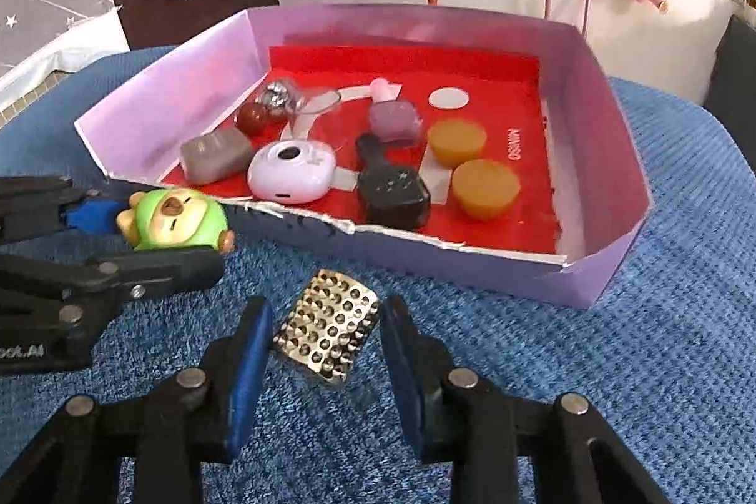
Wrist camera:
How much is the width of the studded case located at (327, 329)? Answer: Close to 23 mm.
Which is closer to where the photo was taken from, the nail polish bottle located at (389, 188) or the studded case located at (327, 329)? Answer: Going with the studded case.
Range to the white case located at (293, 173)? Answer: Roughly 212 mm.
